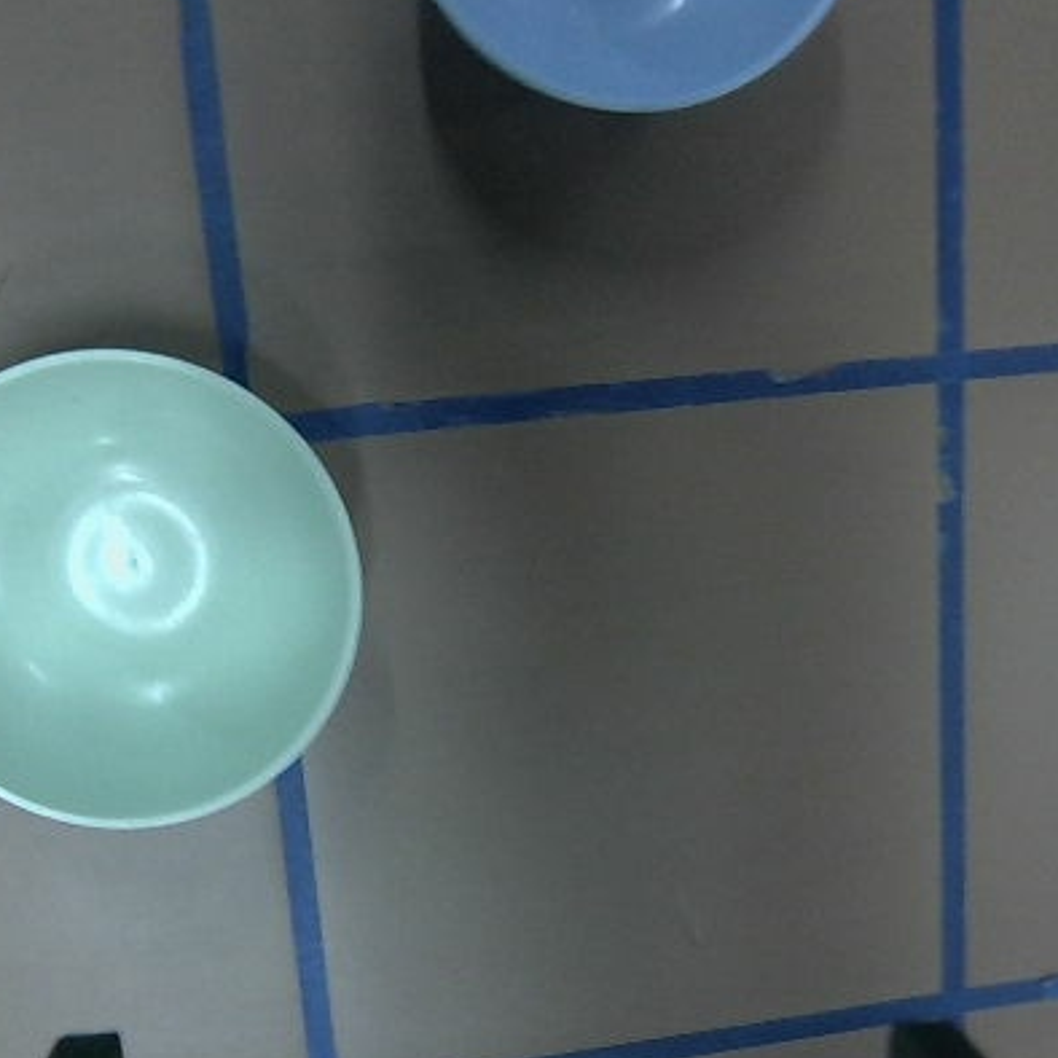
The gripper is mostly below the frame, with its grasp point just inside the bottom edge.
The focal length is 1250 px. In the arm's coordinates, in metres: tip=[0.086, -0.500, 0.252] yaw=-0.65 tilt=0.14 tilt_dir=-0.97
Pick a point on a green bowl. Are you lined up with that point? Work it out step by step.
Green bowl: pixel (116, 559)
Spot straight below the gripper: (349, 689)
Gap right in the picture ≈ -0.071 m
Gap up in the picture ≈ 0.037 m
Picture right, in the arm's axes = (cos(yaw), sin(yaw)) = (cos(-0.65), sin(-0.65)) = (0.796, -0.605)
Picture up, in the arm's axes = (-sin(yaw), cos(yaw)) = (0.605, 0.796)
Move = gap right · picture right + gap up · picture up = -0.071 · (0.796, -0.605) + 0.037 · (0.605, 0.796) = (-0.034, 0.072) m
Target = tip + move = (0.086, -0.500) + (-0.034, 0.072) = (0.052, -0.428) m
Distance to move = √((-0.034)² + 0.072²) = 0.080 m
Lined up (within 0.02 m)? 0.080 ≥ 0.02, so no
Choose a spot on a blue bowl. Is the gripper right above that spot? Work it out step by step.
Blue bowl: pixel (637, 36)
Spot straight below the gripper: (349, 689)
Gap right in the picture ≈ 0.098 m
Gap up in the picture ≈ 0.194 m
Picture right, in the arm's axes = (cos(yaw), sin(yaw)) = (cos(-0.65), sin(-0.65)) = (0.796, -0.605)
Picture up, in the arm's axes = (-sin(yaw), cos(yaw)) = (0.605, 0.796)
Move = gap right · picture right + gap up · picture up = 0.098 · (0.796, -0.605) + 0.194 · (0.605, 0.796) = (0.195, 0.095) m
Target = tip + move = (0.086, -0.500) + (0.195, 0.095) = (0.281, -0.405) m
Distance to move = √(0.195² + 0.095²) = 0.217 m
Lined up (within 0.02 m)? 0.217 ≥ 0.02, so no
